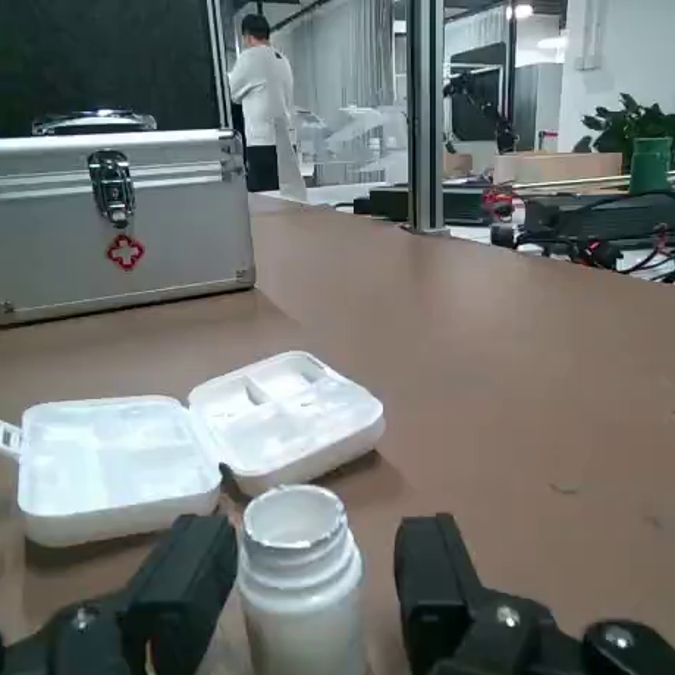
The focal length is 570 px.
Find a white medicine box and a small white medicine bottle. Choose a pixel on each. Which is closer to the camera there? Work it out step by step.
White medicine box: at (187, 440), depth ~ 26.7 cm
Small white medicine bottle: at (301, 584), depth ~ 13.6 cm
Compare the depths: 13.6 < 26.7
Closer: small white medicine bottle
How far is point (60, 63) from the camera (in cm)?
156.3
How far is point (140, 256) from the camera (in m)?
0.53
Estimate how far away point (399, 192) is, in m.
1.03
